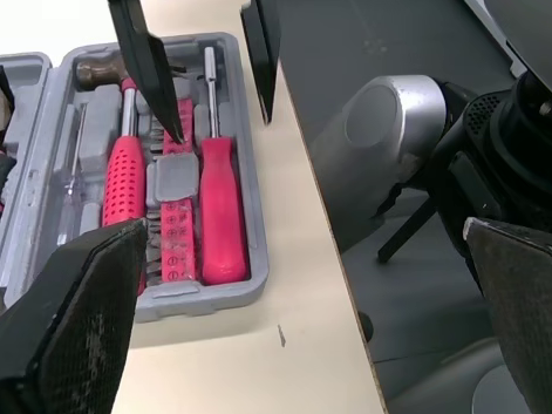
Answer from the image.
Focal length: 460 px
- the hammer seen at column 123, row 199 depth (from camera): 23.6 cm
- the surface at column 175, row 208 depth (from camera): 23.5 cm
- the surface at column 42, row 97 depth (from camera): 28.6 cm
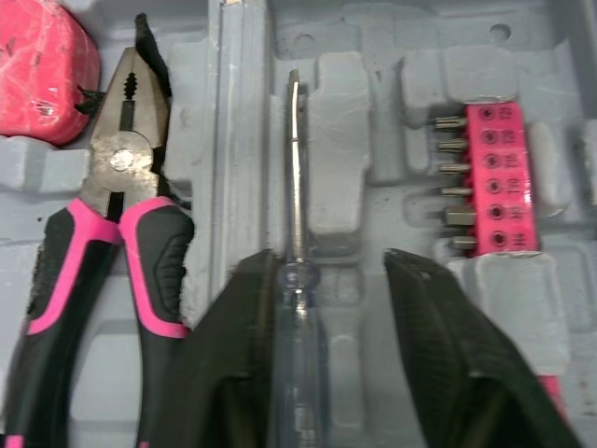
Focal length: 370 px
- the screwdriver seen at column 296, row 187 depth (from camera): 11.3 cm
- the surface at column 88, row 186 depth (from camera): 12.0 cm
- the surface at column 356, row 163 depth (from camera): 11.2 cm
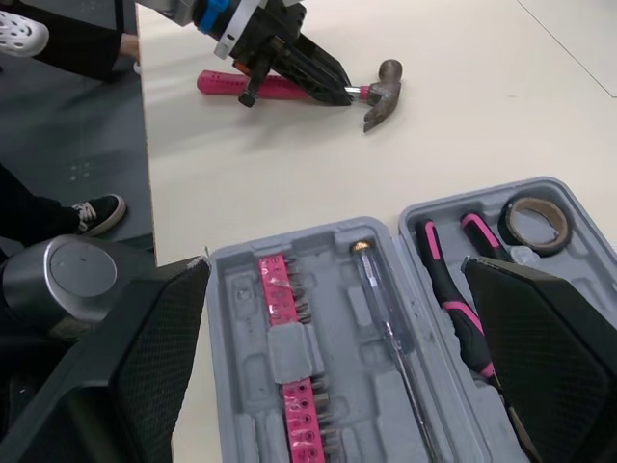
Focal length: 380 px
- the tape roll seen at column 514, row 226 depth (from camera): 24.5 cm
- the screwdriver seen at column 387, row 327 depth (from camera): 21.8 cm
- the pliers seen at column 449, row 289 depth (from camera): 22.2 cm
